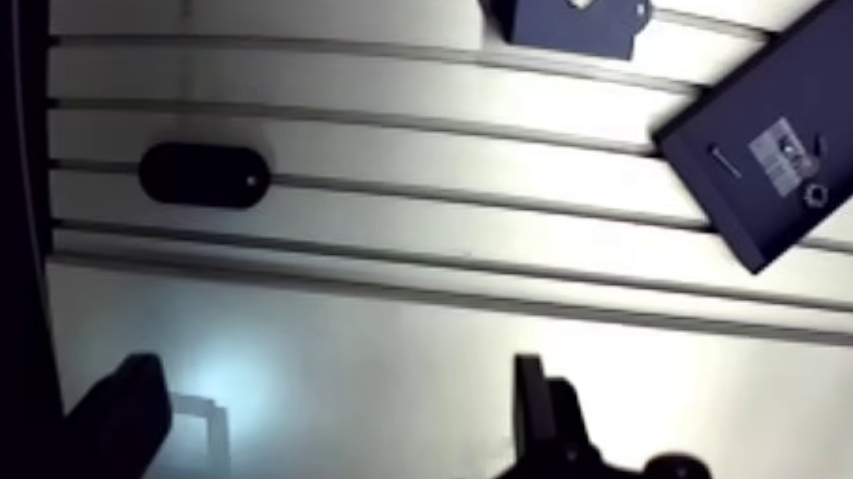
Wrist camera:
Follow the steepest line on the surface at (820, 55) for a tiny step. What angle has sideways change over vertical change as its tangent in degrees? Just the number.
88

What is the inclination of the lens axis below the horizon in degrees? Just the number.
76

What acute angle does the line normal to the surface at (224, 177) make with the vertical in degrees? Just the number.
19

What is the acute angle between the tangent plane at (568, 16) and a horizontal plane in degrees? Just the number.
2

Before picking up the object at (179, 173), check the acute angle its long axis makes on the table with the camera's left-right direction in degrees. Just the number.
3

